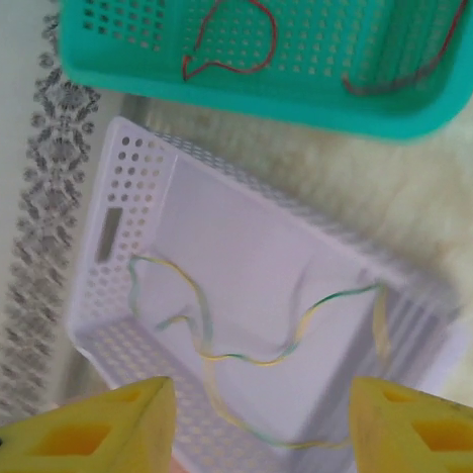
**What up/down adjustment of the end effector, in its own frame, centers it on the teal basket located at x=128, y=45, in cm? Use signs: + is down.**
-8.2

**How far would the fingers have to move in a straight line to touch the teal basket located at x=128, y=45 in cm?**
39.2

